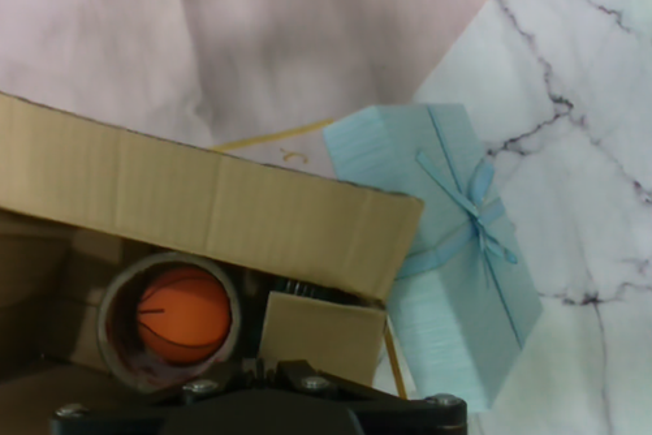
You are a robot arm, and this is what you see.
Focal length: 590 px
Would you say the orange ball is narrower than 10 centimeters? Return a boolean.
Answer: true
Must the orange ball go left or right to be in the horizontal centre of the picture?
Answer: right
